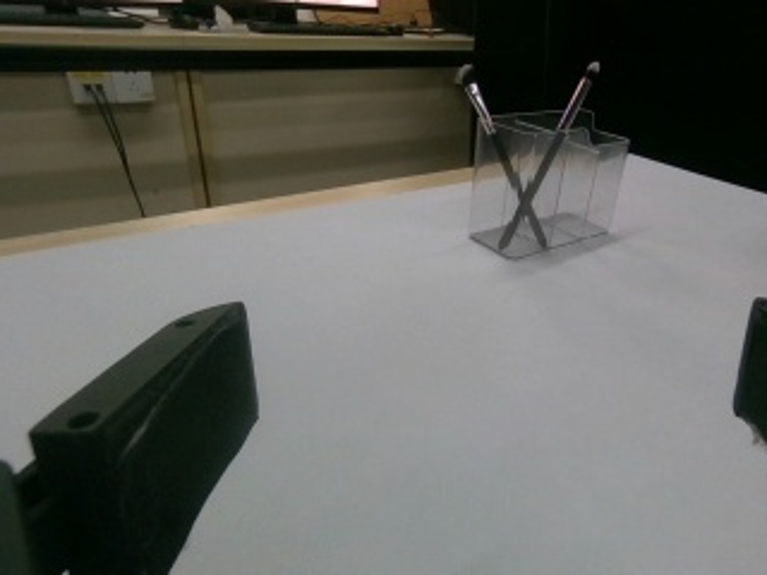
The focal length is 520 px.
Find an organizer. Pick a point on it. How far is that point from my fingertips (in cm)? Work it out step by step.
Where the fingertips would meet: pixel (488, 322), depth ≈ 11.4 cm
Organizer: pixel (578, 154), depth ≈ 40.6 cm
Ahead = object depth - fingertip depth = 40.6 - 11.4 = 29.2 cm
Right of the fingertips ≈ 9.6 cm
Down from the fingertips ≈ -11.2 cm
Total distance = √(ahead² + right² + down²) = √(29.2² + 9.6² + (-11.2)²) = 32.7 cm
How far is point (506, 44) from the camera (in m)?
1.35
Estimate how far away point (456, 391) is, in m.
0.27
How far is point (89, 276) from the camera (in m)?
0.35
